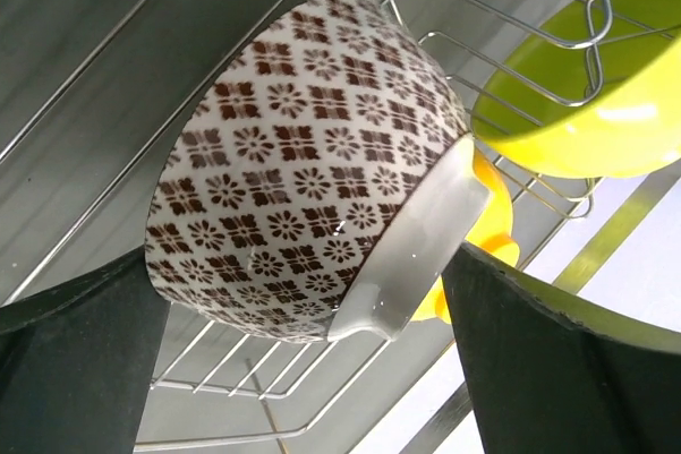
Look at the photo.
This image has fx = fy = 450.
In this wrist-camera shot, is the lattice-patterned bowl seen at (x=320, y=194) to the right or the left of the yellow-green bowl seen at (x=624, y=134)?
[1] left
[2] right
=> [1] left
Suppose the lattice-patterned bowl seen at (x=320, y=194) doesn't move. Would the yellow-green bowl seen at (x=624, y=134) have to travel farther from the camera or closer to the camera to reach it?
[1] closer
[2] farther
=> [1] closer
